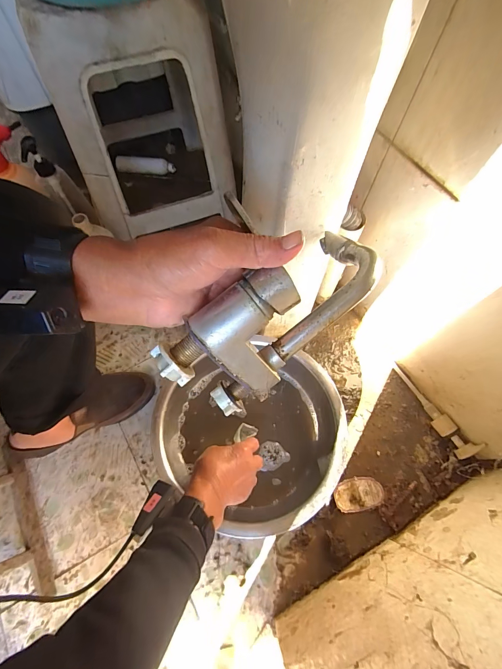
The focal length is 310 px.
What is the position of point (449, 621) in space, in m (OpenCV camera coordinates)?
(0.210, 0.304, 0.333)

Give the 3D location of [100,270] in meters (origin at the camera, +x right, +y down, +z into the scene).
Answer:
(-0.107, -0.045, 0.217)

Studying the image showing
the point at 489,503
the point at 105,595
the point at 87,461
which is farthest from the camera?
the point at 87,461

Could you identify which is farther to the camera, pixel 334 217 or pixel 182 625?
pixel 182 625

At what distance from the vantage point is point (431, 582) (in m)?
0.408

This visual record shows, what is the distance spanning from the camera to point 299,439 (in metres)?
0.624

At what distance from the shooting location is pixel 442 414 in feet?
2.147

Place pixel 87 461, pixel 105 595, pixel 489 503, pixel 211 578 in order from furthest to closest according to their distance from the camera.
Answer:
1. pixel 87 461
2. pixel 211 578
3. pixel 489 503
4. pixel 105 595

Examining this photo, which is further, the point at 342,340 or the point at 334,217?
the point at 342,340

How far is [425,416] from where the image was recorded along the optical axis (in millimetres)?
677

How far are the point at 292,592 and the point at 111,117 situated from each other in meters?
1.194

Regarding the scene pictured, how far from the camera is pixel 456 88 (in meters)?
0.380

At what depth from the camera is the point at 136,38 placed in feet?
1.584

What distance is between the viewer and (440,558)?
0.447 m

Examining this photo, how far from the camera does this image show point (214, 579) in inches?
21.77

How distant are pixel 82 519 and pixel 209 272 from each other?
24.48 inches

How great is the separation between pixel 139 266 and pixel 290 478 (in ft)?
1.701

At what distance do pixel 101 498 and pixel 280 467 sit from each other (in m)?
0.357

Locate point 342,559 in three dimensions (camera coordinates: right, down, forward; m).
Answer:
(0.163, 0.406, 0.560)

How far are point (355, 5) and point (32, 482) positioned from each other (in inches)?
32.62

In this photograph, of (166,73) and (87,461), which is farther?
(166,73)

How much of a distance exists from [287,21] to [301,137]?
90 millimetres

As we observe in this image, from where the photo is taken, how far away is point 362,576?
20.05 inches
